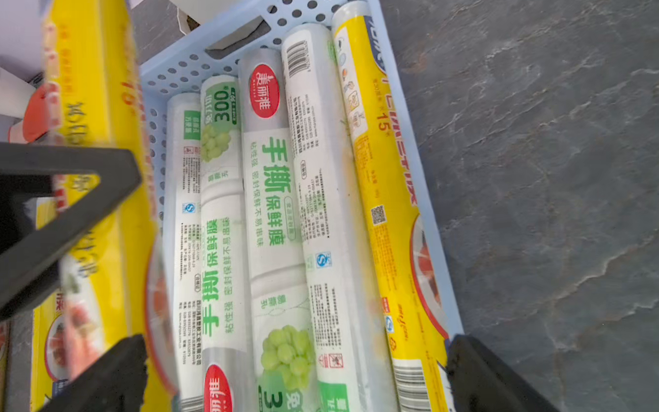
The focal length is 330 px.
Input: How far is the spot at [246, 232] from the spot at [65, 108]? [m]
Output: 0.153 metres
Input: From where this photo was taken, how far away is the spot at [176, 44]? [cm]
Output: 28.0 centimetres
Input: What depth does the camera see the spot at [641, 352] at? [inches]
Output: 7.7 inches
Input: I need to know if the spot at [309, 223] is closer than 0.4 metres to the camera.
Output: yes
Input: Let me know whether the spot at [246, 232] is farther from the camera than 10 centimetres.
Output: yes
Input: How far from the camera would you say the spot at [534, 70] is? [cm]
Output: 23.4 centimetres
